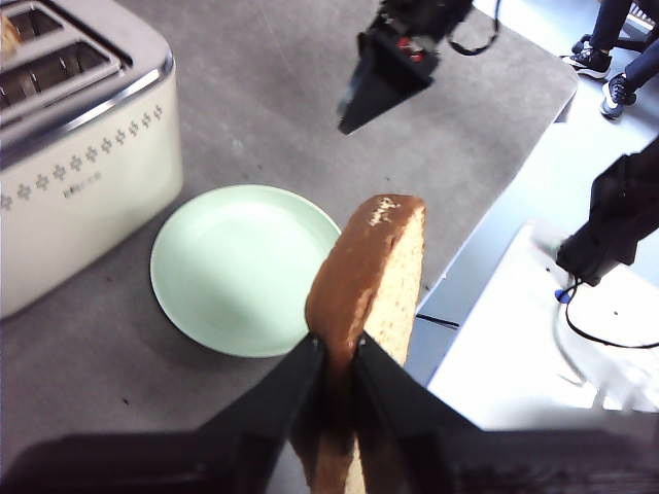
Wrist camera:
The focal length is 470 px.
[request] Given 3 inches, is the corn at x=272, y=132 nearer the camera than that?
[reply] No corn in view, so I can't say.
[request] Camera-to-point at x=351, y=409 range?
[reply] 4.4 inches.
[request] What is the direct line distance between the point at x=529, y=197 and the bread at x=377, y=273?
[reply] I get 72.6 inches.
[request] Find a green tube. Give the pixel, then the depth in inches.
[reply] The camera can't see the green tube from here.
